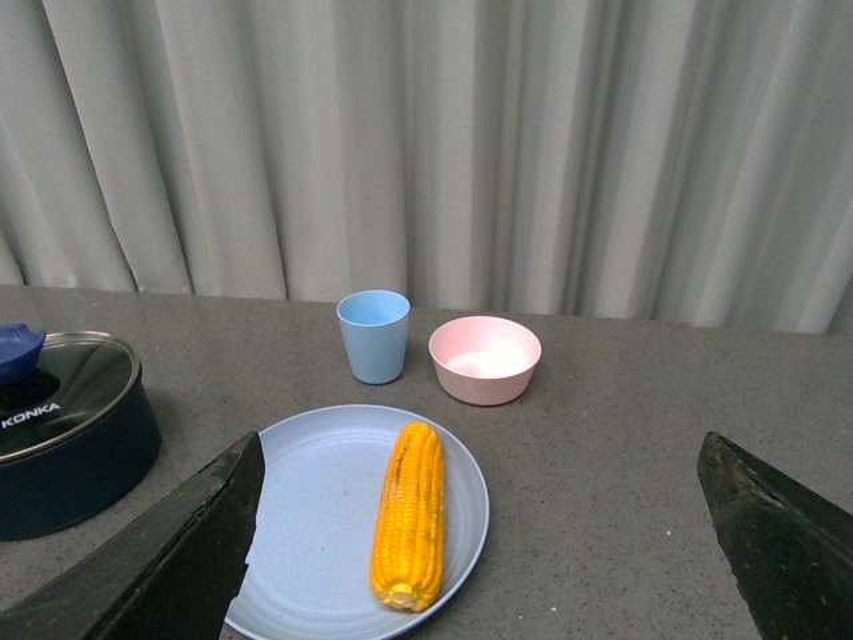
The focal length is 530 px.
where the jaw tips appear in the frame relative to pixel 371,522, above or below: Above.
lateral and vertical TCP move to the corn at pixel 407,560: Left: 2.1 cm and down: 23.1 cm.
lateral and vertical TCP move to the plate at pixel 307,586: Left: 9.2 cm and down: 27.2 cm.
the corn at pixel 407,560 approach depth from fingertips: 14.3 cm.
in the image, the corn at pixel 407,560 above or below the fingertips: Below.
